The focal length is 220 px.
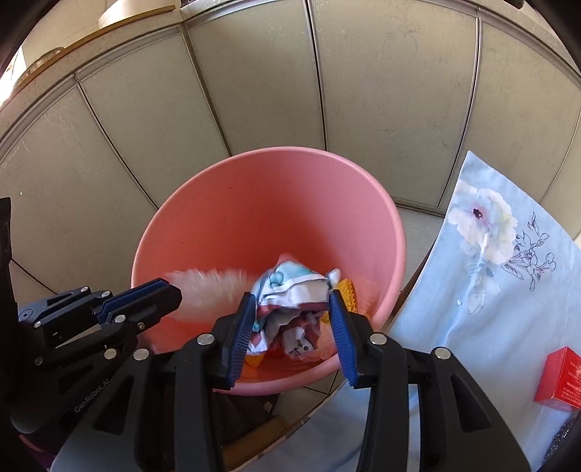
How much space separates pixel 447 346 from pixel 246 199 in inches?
9.66

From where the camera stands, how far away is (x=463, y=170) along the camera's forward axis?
167mm

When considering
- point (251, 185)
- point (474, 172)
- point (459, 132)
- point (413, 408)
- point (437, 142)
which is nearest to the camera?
point (413, 408)

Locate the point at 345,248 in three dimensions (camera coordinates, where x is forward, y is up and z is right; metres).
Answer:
(0.257, -0.011, 0.064)

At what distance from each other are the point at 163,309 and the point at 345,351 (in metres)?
0.111

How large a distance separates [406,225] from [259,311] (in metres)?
0.717

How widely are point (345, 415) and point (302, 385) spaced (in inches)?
1.17

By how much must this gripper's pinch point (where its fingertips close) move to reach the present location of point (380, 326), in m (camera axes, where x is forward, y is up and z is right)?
(-0.021, -0.011, 0.047)

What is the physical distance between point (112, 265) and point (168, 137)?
0.384 m

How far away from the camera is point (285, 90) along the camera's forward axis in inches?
20.54

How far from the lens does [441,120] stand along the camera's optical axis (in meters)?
0.413

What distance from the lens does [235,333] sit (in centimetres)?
8.3

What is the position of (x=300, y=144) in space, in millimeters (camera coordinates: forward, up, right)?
(667, 300, 29)

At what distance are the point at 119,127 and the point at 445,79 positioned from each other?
77.5cm

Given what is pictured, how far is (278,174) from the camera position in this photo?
9.50 inches

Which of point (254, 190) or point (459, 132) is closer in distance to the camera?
point (254, 190)

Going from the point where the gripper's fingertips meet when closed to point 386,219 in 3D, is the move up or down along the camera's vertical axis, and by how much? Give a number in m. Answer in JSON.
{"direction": "up", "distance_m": 0.051}

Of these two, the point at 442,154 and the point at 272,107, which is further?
the point at 272,107

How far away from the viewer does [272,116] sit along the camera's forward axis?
609 mm

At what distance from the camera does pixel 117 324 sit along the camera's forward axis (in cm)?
8.5

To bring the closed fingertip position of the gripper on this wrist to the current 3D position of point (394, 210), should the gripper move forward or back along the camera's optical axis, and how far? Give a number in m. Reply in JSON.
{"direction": "forward", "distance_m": 0.022}

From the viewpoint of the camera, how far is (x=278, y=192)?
10.11 inches

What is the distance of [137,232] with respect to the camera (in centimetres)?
50.9

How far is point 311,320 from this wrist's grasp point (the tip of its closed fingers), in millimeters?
17

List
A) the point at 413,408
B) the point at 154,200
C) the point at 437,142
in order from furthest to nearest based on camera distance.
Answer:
1. the point at 154,200
2. the point at 437,142
3. the point at 413,408

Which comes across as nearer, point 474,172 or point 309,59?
point 474,172

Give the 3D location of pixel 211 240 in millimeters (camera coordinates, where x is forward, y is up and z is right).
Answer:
(260, -1, -97)
